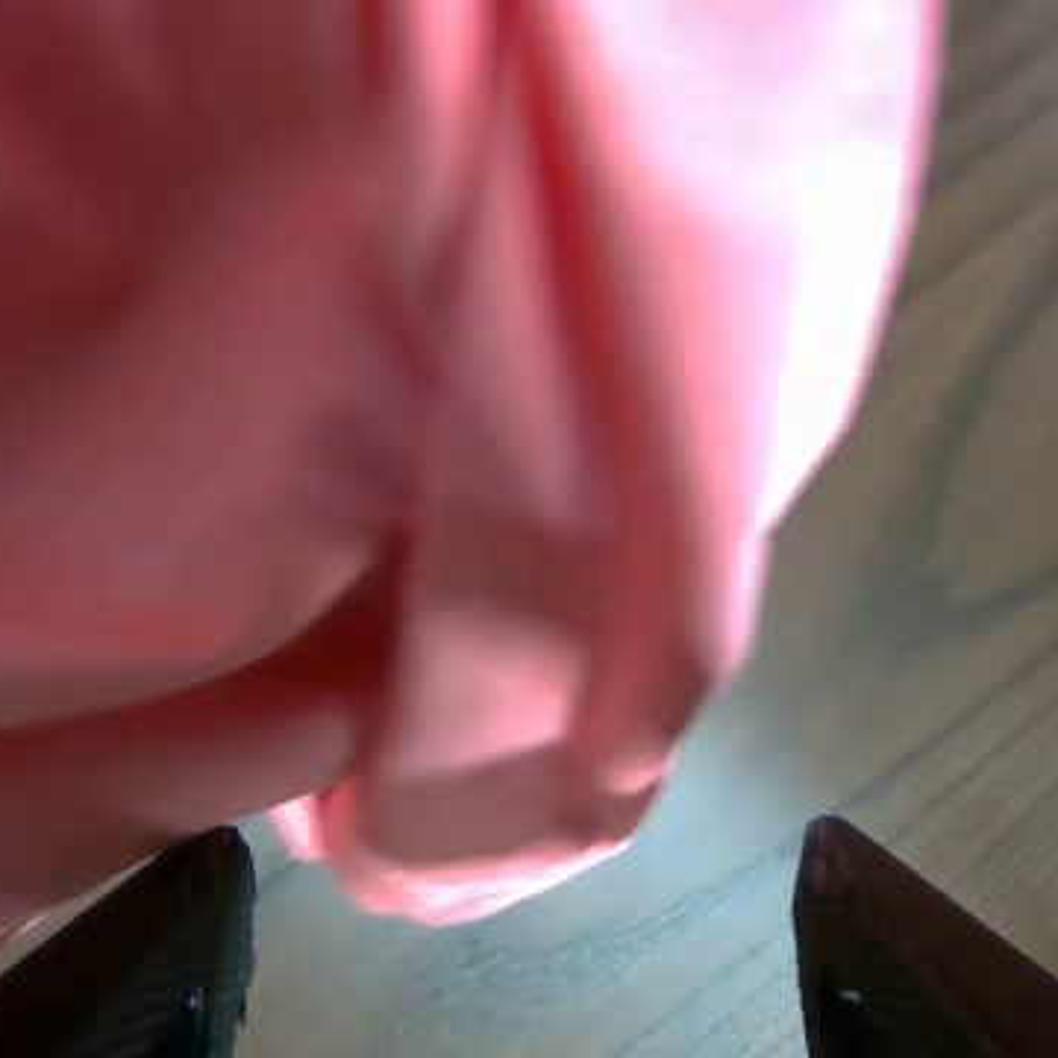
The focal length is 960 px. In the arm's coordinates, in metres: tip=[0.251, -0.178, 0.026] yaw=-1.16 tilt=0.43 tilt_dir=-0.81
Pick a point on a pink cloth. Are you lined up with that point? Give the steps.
Pink cloth: pixel (213, 368)
Where the gripper would land: (403, 727)
Gap right in the picture ≈ -0.019 m
Gap up in the picture ≈ 0.045 m
Picture right, in the arm's axes = (cos(yaw), sin(yaw)) = (cos(-1.16), sin(-1.16)) = (0.399, -0.917)
Picture up, in the arm's axes = (-sin(yaw), cos(yaw)) = (0.917, 0.399)
Move = gap right × picture right + gap up × picture up = -0.019 × (0.399, -0.917) + 0.045 × (0.917, 0.399) = (0.034, 0.035) m
New position = tip + move = (0.251, -0.178) + (0.034, 0.035) = (0.285, -0.143) m
Distance to move = √(0.034² + 0.035²) = 0.049 m
Lined up (within 0.02 m)? 0.049 ≥ 0.02, so no
